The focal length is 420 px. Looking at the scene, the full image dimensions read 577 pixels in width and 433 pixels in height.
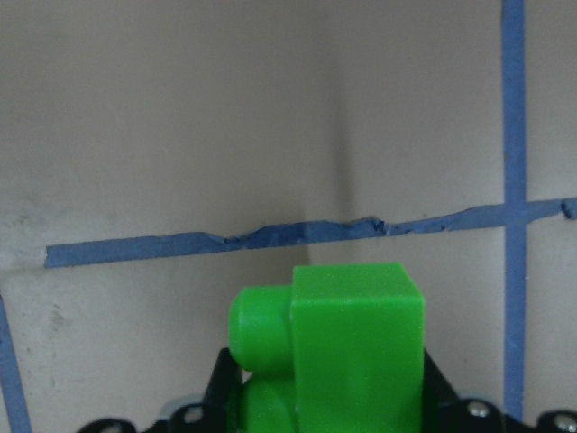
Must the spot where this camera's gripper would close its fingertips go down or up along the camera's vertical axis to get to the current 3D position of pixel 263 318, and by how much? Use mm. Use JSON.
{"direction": "up", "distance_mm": 25}

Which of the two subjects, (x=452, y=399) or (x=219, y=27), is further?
(x=219, y=27)

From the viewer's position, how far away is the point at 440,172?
0.615 feet

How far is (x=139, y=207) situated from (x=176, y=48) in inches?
2.76

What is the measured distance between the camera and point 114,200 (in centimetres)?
18.6

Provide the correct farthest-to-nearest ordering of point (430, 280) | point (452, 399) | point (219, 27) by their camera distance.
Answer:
point (430, 280)
point (219, 27)
point (452, 399)

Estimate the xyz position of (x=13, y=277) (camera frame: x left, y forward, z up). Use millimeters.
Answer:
(127, 192, -28)

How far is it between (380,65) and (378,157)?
39 millimetres

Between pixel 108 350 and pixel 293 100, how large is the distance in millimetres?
144

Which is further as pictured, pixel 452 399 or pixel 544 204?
pixel 544 204

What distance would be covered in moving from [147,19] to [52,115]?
0.189 feet

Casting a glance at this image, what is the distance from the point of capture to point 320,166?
0.19 meters

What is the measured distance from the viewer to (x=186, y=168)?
0.18m

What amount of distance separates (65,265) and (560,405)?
249 mm

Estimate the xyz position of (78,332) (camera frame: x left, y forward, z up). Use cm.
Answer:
(9.9, 19.6, -5.4)

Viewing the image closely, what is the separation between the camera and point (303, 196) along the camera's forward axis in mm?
188

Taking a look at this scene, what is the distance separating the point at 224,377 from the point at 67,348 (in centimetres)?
10.9

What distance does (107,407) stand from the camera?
0.20 metres

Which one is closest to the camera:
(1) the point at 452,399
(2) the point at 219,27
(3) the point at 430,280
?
(1) the point at 452,399

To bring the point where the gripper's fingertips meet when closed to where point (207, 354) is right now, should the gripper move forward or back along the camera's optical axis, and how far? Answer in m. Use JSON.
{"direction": "forward", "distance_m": 0.039}

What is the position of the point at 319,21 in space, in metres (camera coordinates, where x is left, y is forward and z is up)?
(-0.012, 0.176, 0.082)

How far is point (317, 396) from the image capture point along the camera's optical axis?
0.13 metres

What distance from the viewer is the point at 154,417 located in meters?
0.20

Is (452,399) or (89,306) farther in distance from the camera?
(89,306)

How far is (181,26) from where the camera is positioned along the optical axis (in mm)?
175

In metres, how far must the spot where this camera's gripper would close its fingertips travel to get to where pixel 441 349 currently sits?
0.07

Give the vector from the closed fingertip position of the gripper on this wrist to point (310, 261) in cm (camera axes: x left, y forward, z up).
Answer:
(0.2, 3.3, 3.7)
